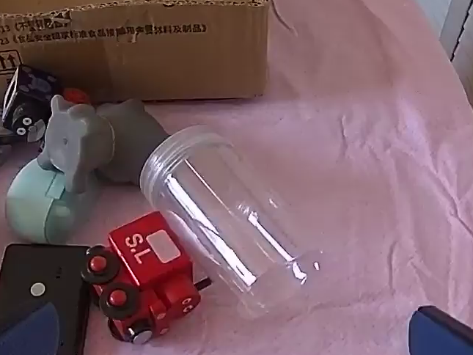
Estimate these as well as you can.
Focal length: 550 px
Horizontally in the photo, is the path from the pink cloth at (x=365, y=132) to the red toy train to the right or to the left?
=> left
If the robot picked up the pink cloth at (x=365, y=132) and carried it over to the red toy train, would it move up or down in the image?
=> down
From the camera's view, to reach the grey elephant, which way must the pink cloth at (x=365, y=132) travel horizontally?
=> left
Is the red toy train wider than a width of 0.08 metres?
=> no
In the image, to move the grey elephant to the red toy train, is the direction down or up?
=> down
